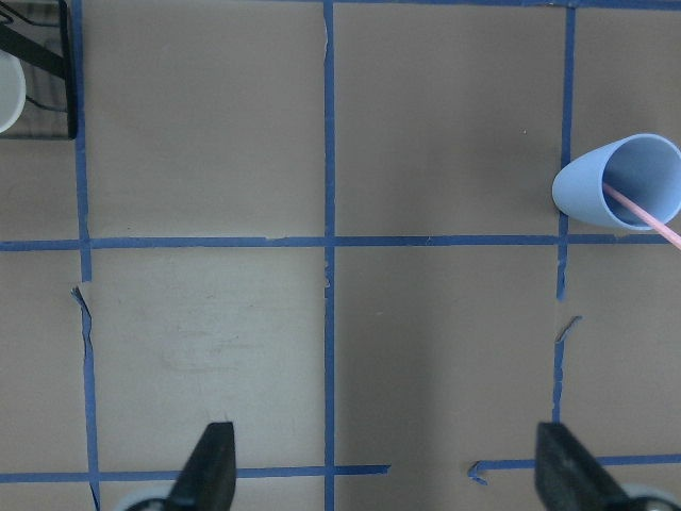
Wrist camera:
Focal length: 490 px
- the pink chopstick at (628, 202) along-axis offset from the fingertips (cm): 29.0
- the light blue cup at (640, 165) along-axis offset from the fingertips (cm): 30.6
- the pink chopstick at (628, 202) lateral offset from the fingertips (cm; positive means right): 23.9
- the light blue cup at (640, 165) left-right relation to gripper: right
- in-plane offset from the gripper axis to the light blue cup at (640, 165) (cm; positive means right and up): 25.6, 10.8
